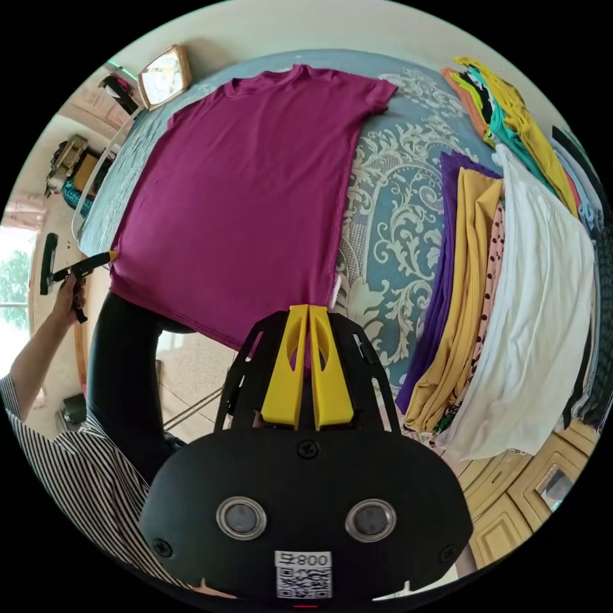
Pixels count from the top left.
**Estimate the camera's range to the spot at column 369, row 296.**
about 0.165 m

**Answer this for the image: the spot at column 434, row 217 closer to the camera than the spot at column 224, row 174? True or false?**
true

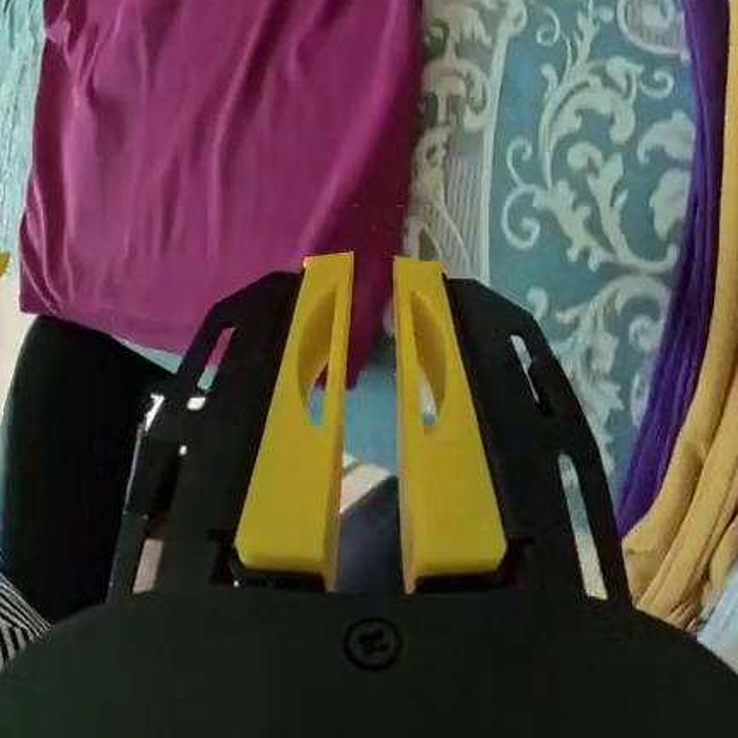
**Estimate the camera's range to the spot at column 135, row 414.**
about 0.448 m

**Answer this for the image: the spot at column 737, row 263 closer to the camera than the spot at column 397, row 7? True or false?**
true

